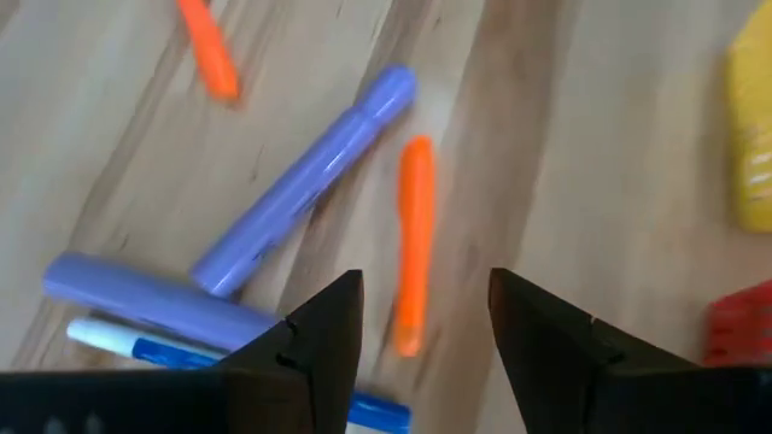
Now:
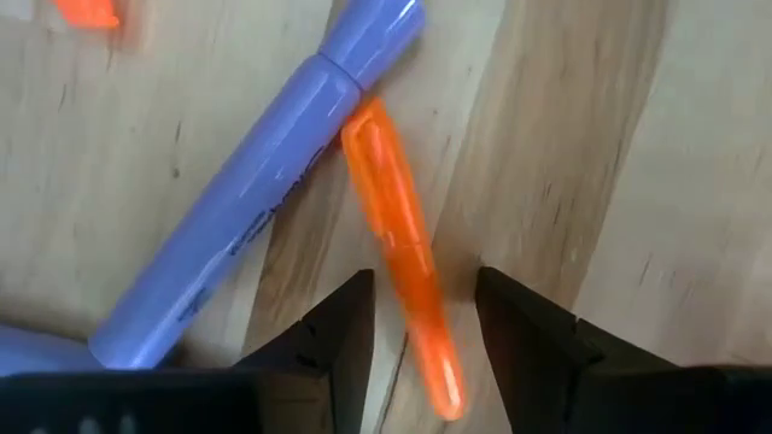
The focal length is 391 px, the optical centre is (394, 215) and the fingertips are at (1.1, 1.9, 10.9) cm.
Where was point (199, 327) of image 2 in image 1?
[259, 275]
